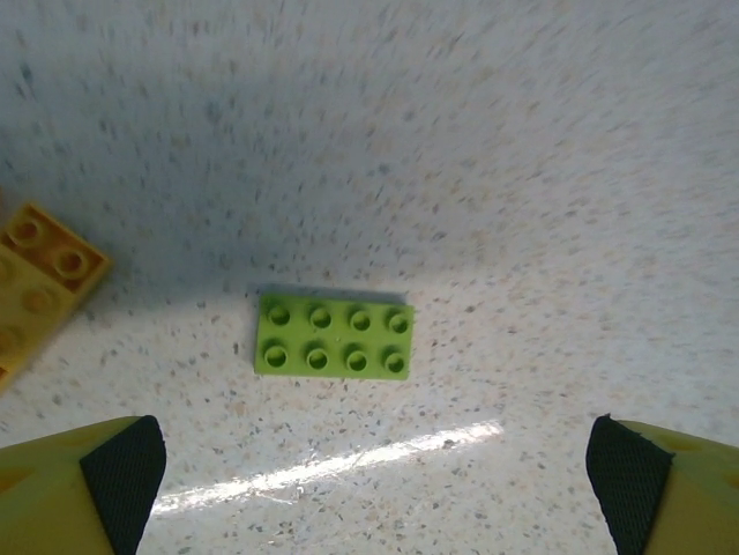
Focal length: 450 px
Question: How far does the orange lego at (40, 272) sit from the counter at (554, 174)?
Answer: Approximately 21.5 cm

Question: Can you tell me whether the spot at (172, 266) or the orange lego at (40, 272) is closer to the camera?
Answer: The orange lego at (40, 272)

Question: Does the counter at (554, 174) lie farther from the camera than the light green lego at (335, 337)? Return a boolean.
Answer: True

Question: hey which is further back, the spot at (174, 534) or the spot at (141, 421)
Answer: The spot at (174, 534)

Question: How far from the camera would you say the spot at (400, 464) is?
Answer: Approximately 19.9 cm

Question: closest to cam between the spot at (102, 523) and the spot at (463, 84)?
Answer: The spot at (102, 523)

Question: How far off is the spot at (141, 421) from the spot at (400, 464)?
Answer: Approximately 13.9 cm

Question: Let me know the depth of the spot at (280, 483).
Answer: Approximately 18.6 cm

